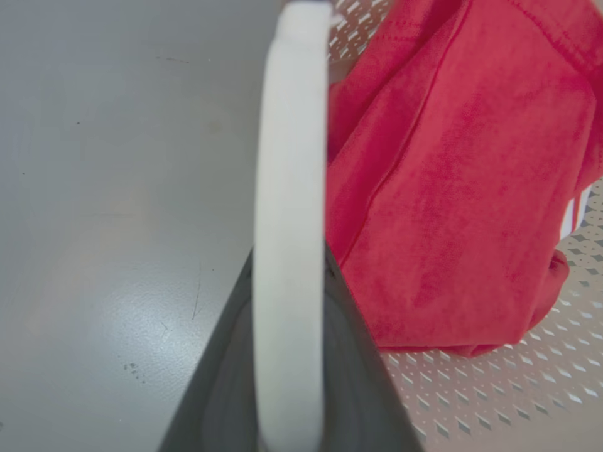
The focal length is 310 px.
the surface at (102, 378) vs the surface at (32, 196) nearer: the surface at (32, 196)
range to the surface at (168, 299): 20 cm
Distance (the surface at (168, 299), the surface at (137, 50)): 15 cm
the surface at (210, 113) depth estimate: 18 cm
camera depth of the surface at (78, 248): 17 cm
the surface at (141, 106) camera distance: 17 cm
